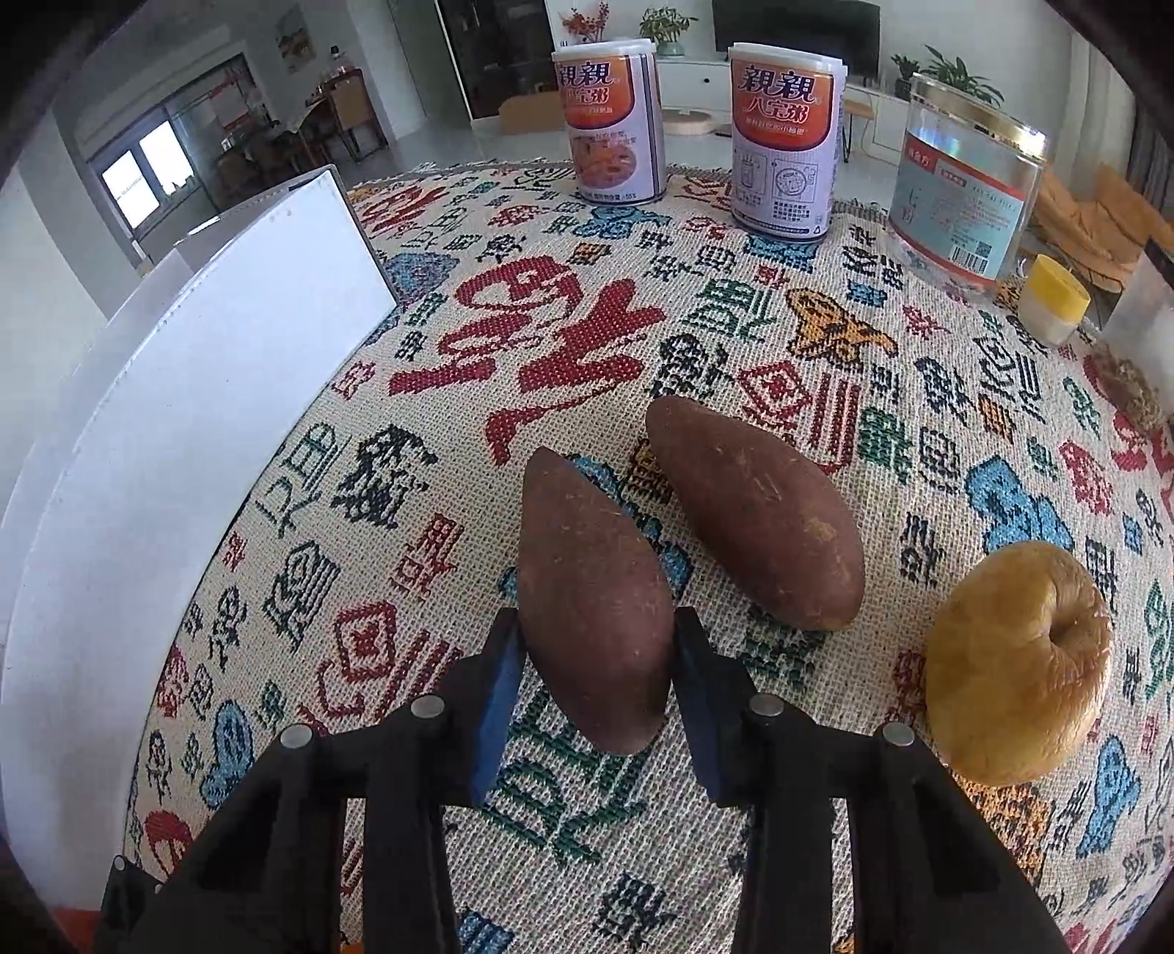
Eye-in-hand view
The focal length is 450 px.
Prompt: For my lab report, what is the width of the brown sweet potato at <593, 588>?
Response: It measures about 0.037 m.

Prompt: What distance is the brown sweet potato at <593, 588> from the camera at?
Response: Estimated at 0.098 m.

